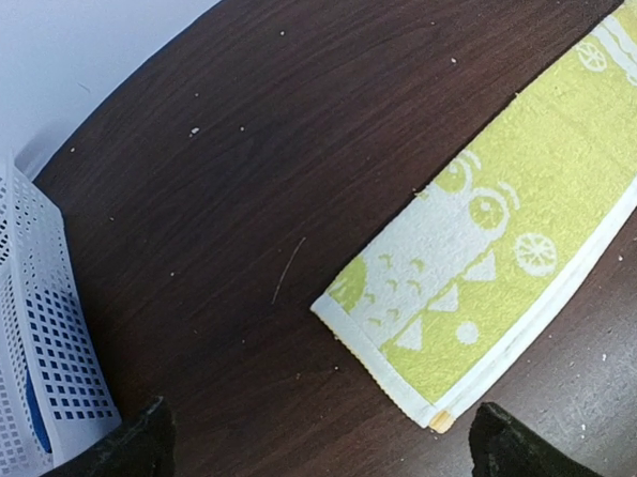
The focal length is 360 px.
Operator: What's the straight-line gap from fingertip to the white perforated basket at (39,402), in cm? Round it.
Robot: That's about 21 cm.
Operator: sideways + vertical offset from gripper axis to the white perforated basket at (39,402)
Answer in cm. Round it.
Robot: Move the gripper 19 cm left and 8 cm down.
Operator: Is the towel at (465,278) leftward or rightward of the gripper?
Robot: It's right for the towel at (465,278).
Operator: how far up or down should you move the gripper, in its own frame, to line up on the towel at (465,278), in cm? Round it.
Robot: The TCP, moving up or down in the tool frame to center on the towel at (465,278), needs to go 3 cm down.
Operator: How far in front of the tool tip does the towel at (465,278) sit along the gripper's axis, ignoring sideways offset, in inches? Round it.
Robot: Roughly 5 in ahead of the tips.
